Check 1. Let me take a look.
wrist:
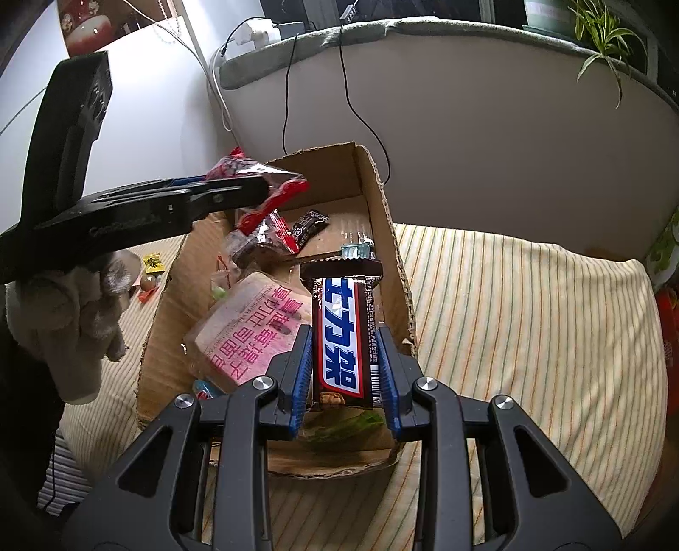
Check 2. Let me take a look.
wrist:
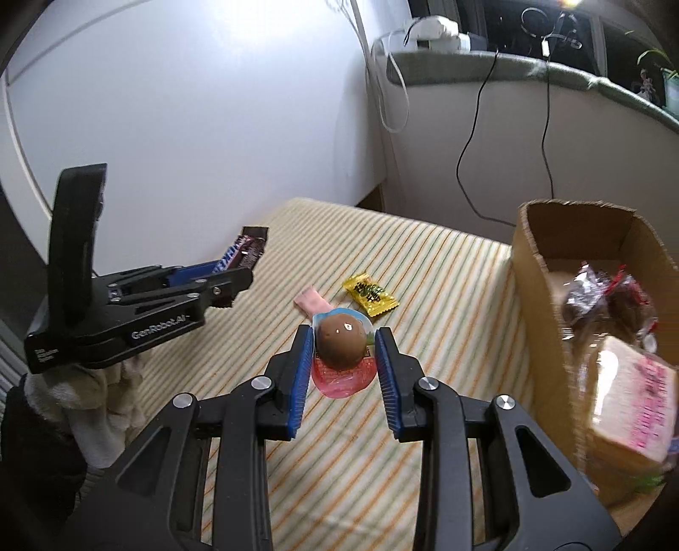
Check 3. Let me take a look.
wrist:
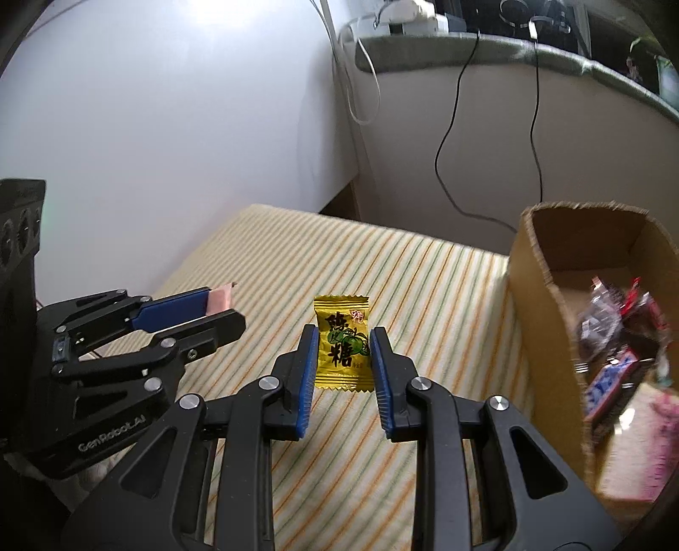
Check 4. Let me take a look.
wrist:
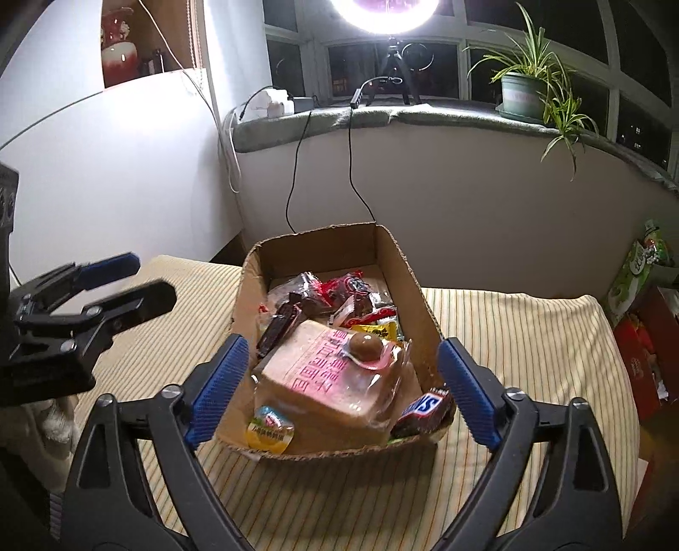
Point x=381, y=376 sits 18.5 centimeters from the camera.
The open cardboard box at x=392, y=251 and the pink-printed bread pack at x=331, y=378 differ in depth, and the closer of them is the pink-printed bread pack.
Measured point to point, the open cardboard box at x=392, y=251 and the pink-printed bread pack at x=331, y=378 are 16.5 centimeters apart.
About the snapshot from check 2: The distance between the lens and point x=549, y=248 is 19.4 centimeters.
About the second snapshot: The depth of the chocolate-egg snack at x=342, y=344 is 11.3 centimeters.
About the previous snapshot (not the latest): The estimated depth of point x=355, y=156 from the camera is 57.2 centimeters.
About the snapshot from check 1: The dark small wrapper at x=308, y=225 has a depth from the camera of 25.0 centimeters.
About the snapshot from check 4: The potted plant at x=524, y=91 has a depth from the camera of 35.9 centimeters.
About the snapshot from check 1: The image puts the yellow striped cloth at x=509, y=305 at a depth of 16.8 centimeters.
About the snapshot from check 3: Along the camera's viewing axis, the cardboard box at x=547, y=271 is 10.5 centimeters out.
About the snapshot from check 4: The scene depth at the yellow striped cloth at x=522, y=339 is 23.2 centimeters.
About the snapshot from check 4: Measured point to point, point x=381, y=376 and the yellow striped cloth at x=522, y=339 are 17.8 centimeters apart.
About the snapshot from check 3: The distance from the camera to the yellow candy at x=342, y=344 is 11.1 centimeters.
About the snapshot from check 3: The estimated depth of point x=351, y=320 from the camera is 11.5 centimeters.
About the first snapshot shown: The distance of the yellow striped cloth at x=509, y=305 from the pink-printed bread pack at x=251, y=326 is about 18.7 centimeters.
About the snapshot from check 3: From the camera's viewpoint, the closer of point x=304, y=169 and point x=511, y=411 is point x=511, y=411.
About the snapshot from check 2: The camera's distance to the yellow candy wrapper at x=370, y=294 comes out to 22.3 centimeters.
